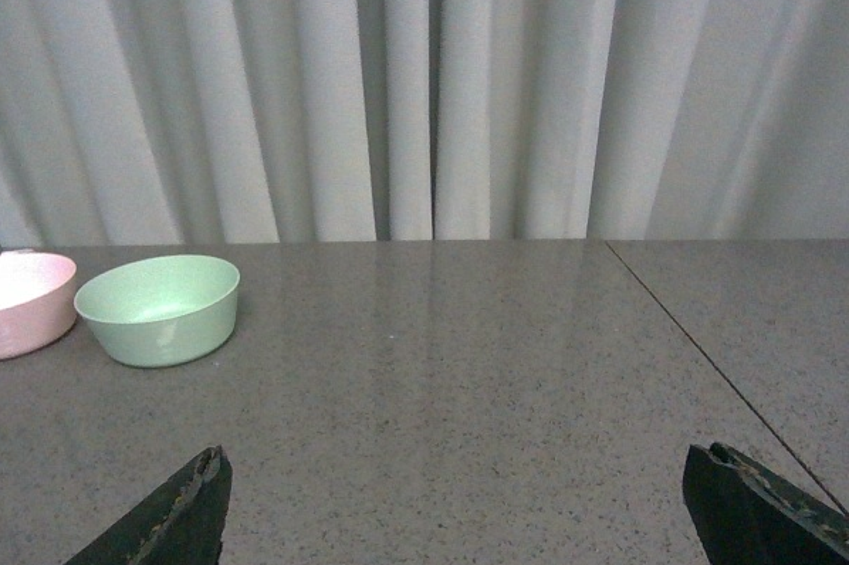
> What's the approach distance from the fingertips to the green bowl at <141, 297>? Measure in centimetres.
34.5 cm.
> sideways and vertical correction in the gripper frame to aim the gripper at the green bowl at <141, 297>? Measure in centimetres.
22.2 cm to the left and 14.1 cm down.
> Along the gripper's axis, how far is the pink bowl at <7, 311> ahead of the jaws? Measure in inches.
10.7 in.
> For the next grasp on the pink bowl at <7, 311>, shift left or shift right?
Left.
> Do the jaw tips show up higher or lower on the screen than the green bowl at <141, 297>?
Lower.
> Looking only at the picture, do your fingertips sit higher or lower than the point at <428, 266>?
Lower.
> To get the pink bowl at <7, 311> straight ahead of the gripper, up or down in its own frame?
Down.
